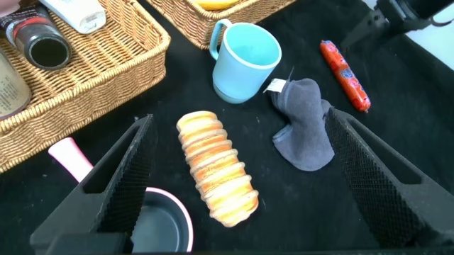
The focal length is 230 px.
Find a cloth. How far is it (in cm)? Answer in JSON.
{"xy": [305, 127], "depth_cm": 32.4}
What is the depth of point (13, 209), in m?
0.226
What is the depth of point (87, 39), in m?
0.337
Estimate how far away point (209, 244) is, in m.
0.256
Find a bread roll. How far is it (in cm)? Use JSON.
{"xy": [216, 176], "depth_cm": 25.9}
